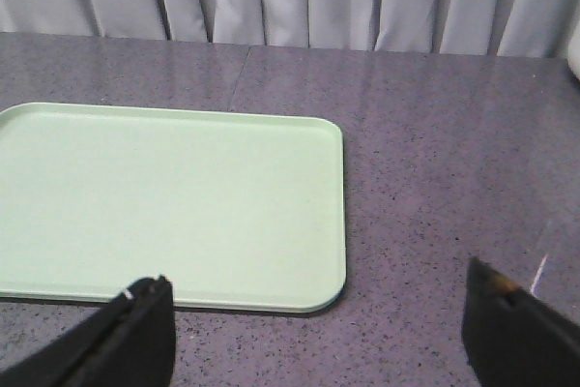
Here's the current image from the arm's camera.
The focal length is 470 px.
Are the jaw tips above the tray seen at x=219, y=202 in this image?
No.

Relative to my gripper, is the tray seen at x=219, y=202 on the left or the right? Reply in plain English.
For the tray, it's left.

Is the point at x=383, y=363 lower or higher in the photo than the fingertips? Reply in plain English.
In the photo, the point at x=383, y=363 appears lower than the fingertips.

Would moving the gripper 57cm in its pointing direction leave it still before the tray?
No

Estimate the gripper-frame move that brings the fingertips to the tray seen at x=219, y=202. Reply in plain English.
Move 8.4cm to the left, 10.3cm down and 30.0cm forward.

